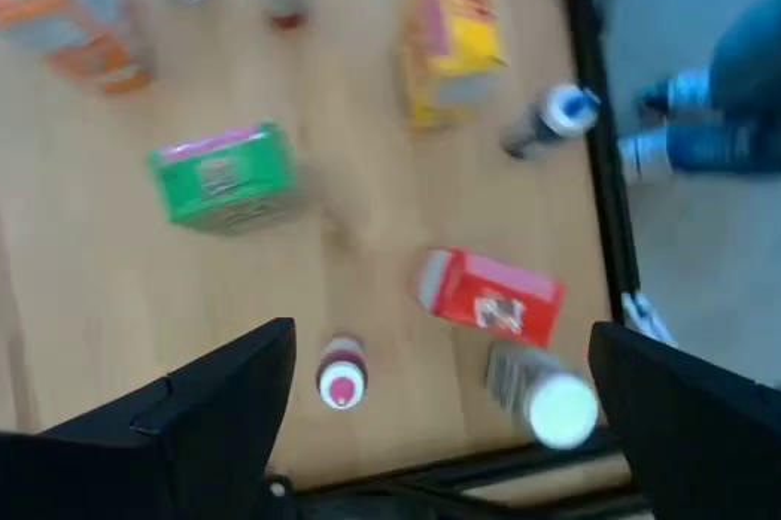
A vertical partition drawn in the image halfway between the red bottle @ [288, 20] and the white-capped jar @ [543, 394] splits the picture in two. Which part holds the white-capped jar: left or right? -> right
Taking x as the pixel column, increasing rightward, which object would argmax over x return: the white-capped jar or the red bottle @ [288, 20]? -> the white-capped jar
